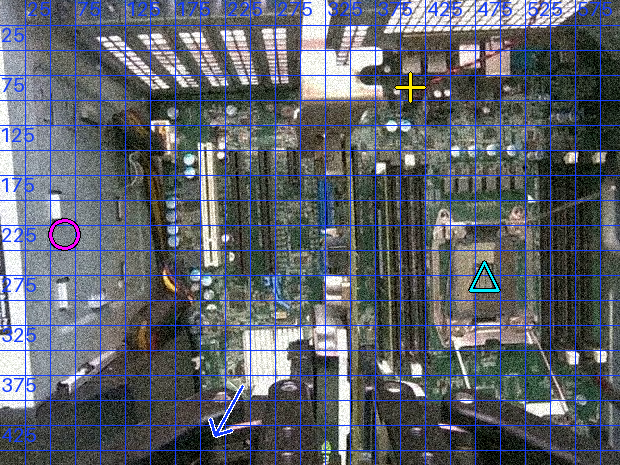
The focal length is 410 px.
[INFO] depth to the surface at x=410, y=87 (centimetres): 29.1
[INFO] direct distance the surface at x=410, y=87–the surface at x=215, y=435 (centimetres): 26.7
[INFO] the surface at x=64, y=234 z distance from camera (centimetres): 17.9
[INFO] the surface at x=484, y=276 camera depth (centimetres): 29.8
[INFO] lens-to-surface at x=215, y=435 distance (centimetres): 9.2
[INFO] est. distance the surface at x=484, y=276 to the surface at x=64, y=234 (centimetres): 26.9
